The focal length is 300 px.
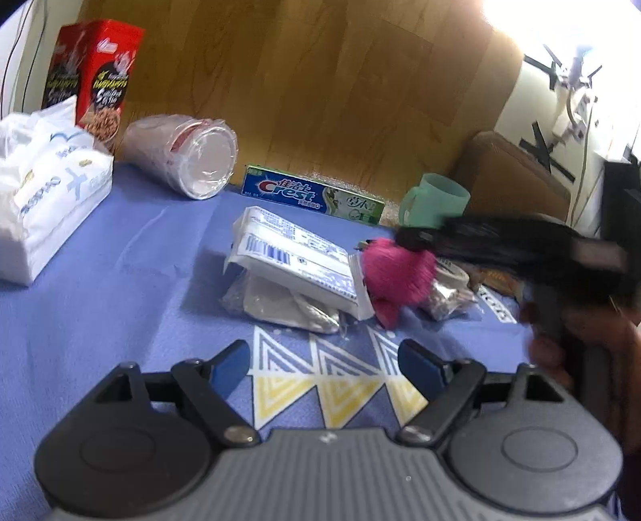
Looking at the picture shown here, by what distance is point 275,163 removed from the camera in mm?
428

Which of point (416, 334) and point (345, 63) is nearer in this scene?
point (416, 334)

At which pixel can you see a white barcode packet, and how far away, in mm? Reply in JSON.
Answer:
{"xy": [293, 256], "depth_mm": 191}

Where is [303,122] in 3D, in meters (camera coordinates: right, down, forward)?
(-0.025, -0.202, 0.406)

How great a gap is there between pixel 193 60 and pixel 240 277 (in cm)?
36.0

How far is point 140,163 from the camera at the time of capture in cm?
29.2

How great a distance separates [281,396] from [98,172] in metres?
0.23

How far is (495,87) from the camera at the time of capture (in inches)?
14.99

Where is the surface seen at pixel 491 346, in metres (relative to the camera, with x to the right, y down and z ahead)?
(0.159, 0.079, 0.238)

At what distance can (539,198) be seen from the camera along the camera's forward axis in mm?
470

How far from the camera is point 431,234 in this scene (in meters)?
0.19

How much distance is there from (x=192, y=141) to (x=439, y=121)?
371mm

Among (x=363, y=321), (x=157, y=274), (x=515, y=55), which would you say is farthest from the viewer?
(x=515, y=55)

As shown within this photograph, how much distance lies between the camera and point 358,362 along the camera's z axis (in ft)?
0.58

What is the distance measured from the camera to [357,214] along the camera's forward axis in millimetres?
403

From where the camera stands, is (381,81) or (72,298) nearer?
(72,298)

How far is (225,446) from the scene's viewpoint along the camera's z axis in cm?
5.4

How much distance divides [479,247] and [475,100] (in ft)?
1.29
